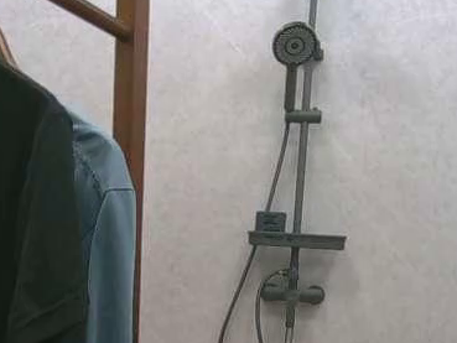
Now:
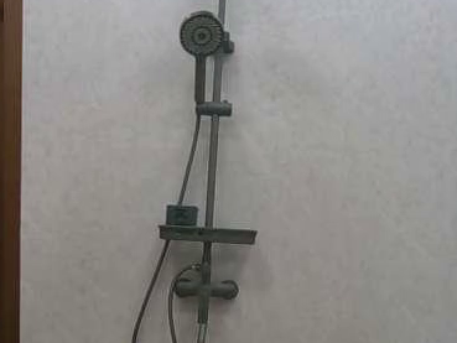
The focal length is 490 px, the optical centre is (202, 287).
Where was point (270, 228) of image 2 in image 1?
[358, 234]
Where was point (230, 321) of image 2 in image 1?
[316, 326]
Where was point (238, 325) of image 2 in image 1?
[324, 330]
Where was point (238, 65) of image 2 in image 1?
[327, 72]
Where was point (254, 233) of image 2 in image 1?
[343, 239]
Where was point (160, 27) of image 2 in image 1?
[251, 39]
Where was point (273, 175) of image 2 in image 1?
[362, 180]
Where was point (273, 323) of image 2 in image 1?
[360, 329]
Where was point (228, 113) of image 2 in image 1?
[318, 120]
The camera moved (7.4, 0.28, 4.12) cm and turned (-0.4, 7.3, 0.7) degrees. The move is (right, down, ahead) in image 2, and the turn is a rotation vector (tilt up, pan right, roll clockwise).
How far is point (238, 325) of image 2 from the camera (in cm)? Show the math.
Match in image 1: (324, 330)
Lens distortion: small
With the camera's turn undone = (324, 330) rotated by (0.4, -7.3, -0.7) degrees = (260, 325)
Shift in x = 260 - 238 = 22 px
Pixels from centre = 260 - 202 = 58 px
Depth = (focal length × move right - pixels from centre × move ahead) / shift = (490 × 7.4 - 58 × 4.12) / 22 = (3626 - 238.96) / 22 = 3387.04 / 22 = 154.0 cm
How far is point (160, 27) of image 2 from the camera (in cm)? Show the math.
Match in image 1: (251, 39)
Lens distortion: small
With the camera's turn undone = (251, 39) rotated by (0.4, -7.3, -0.7) degrees = (185, 36)
Shift in x = 185 - 160 = 25 px
Pixels from centre = 185 - 202 = -17 px
Depth = (focal length × move right - pixels from centre × move ahead) / shift = (490 × 7.4 - (-17) × 4.12) / 25 = (3626 - (-70.04)) / 25 = 3696.04 / 25 = 147.8 cm
